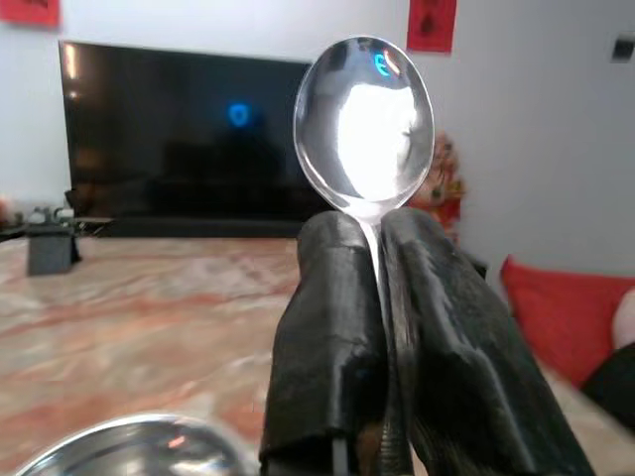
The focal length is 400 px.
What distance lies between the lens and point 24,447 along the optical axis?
31.5 cm

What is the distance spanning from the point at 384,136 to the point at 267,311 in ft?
1.610

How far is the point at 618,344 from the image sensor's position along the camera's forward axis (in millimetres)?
812

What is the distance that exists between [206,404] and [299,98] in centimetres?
34.0

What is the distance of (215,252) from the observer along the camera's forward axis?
85.1cm

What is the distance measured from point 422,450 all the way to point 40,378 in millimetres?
457

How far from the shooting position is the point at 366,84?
0.370 feet

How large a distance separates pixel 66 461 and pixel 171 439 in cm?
6.1

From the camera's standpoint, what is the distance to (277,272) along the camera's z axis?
0.747m

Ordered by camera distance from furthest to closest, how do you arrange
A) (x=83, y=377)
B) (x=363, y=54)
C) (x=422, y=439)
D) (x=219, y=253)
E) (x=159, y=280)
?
(x=219, y=253) > (x=159, y=280) > (x=83, y=377) > (x=363, y=54) > (x=422, y=439)

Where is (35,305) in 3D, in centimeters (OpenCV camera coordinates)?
(-39.8, 9.7, 55.4)

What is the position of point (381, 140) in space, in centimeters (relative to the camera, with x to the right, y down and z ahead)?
(1.8, -2.7, 11.3)

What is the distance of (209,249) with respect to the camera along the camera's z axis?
0.873 meters

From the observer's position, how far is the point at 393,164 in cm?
11.3

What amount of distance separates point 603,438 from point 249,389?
33.3cm

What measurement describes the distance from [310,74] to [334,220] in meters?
0.054

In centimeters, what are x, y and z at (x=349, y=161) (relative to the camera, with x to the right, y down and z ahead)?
(0.9, -2.1, 11.3)

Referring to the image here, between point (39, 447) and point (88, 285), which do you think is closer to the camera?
point (39, 447)

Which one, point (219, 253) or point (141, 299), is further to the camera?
point (219, 253)

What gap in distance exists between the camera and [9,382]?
39.1 centimetres

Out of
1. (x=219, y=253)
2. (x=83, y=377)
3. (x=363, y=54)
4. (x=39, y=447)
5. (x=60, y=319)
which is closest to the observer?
(x=363, y=54)

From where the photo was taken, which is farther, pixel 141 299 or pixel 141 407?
pixel 141 299

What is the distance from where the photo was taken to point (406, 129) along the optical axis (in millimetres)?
114
